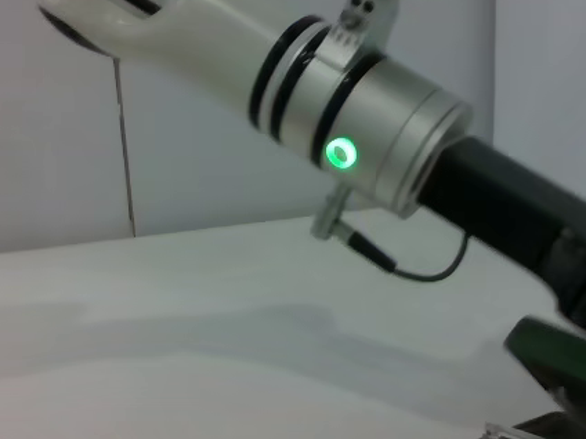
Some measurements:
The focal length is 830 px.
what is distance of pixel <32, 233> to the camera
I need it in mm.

approx. 786mm

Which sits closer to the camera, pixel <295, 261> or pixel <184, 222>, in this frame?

pixel <295, 261>

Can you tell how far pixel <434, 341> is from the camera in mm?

approx. 523mm

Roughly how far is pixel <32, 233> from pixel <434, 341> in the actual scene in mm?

approx. 428mm

